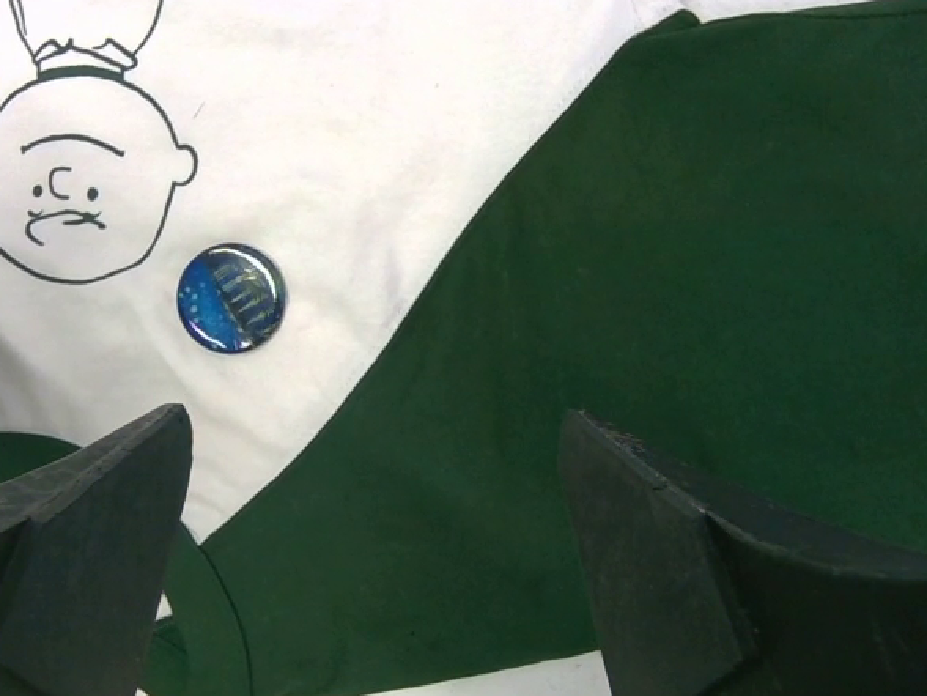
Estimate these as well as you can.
To open up the sideways distance to the round blue badge, should the arm shift left or right as seen by the wrist camera? Answer: right
Counting everything to the gripper's right as seen by the camera, is the round blue badge one of the things counted? Answer: no
